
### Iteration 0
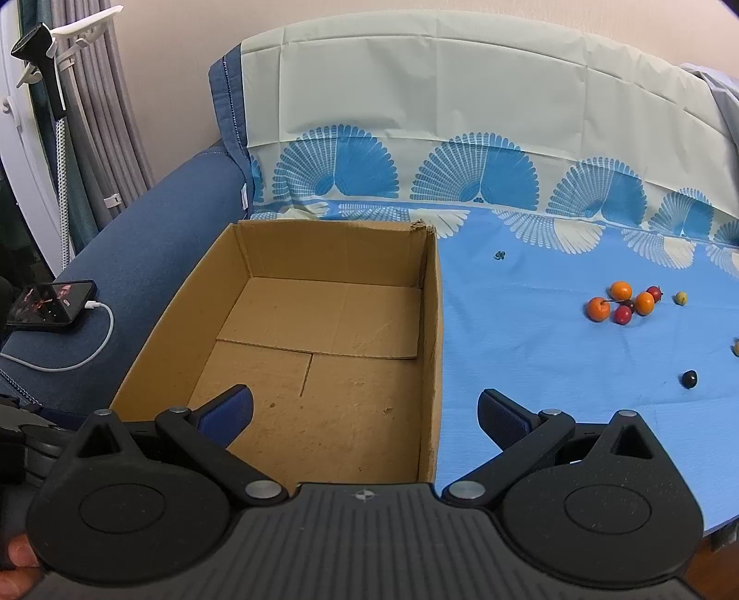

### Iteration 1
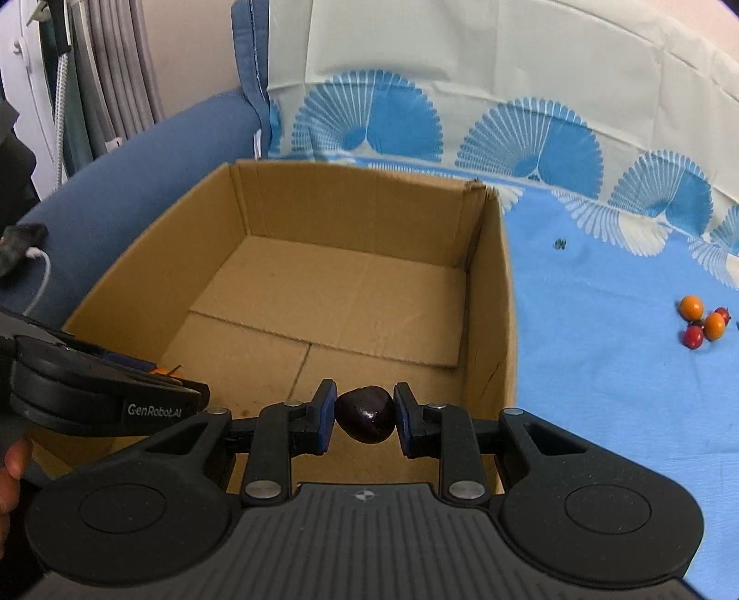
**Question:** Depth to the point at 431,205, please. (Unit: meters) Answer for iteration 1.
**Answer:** 0.321 m

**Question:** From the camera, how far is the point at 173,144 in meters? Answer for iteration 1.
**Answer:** 0.394 m


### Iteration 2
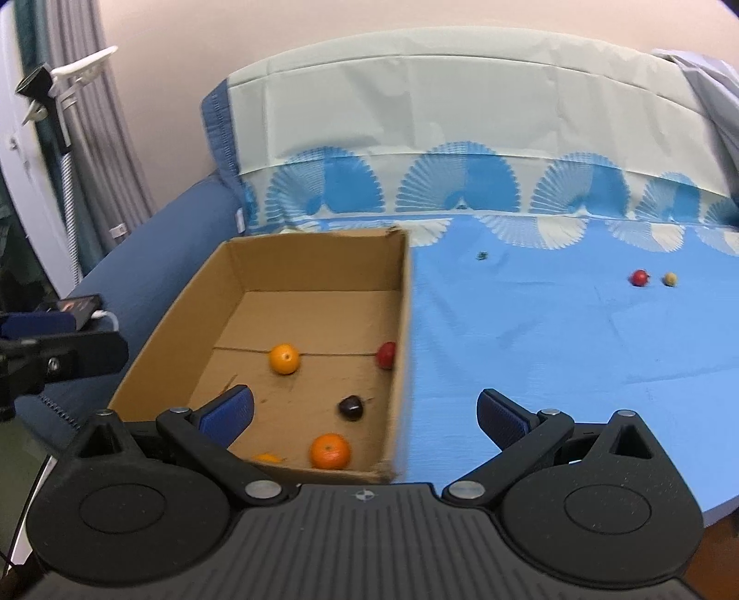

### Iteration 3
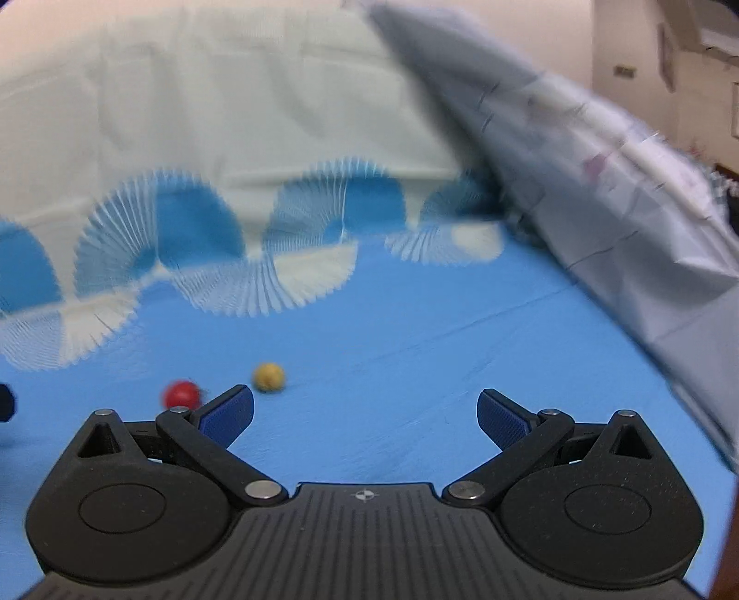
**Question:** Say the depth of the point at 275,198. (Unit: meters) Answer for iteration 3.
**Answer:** 0.487 m

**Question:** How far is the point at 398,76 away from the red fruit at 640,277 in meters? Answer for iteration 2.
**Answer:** 0.612 m

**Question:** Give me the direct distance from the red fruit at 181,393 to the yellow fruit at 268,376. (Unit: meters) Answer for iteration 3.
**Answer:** 0.078 m

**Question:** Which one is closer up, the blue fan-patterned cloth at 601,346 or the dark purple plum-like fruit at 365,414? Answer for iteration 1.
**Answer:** The dark purple plum-like fruit

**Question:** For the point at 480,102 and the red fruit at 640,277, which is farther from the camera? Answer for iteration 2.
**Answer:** The point at 480,102

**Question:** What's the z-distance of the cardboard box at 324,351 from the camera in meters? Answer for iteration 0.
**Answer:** 0.423 m

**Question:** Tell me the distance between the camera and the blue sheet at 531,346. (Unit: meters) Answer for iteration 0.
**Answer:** 0.435 m

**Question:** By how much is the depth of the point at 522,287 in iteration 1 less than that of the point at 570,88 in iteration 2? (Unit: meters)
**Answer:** 0.163 m

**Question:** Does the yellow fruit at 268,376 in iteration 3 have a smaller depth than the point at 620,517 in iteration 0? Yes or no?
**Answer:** No

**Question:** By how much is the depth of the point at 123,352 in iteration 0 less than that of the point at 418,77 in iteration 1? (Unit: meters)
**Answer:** 0.122 m

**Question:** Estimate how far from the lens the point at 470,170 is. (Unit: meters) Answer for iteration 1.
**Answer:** 0.549 m

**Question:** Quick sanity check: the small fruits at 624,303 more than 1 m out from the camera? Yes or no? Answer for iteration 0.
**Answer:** No

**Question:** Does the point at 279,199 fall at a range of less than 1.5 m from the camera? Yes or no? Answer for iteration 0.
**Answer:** Yes

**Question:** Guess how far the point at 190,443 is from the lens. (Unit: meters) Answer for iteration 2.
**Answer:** 0.070 m

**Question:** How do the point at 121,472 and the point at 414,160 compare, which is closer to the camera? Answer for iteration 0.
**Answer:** The point at 121,472

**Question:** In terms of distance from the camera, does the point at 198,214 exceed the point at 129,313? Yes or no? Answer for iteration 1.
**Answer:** Yes

